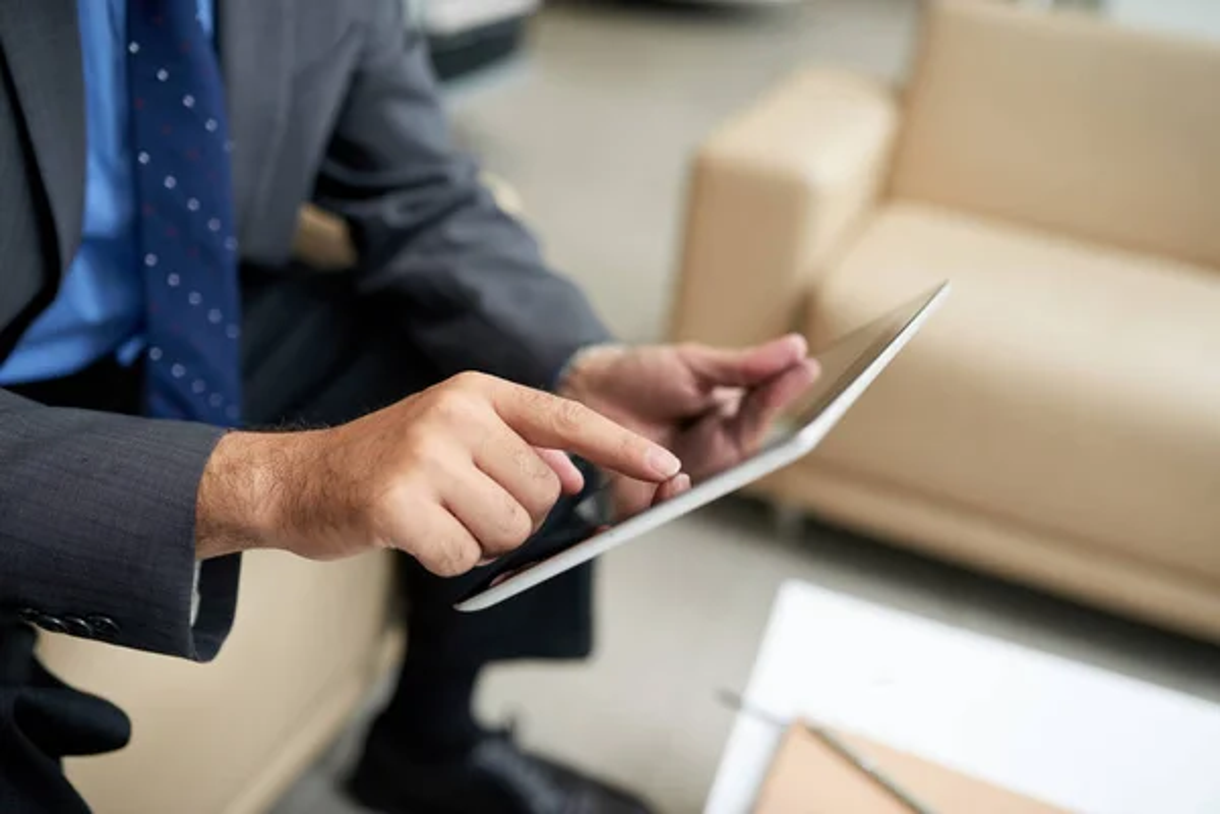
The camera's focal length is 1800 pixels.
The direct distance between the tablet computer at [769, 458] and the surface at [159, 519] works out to 24 cm.
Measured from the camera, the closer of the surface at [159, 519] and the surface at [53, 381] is the surface at [159, 519].
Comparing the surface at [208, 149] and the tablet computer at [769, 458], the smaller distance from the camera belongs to the tablet computer at [769, 458].
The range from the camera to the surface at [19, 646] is 77 cm.
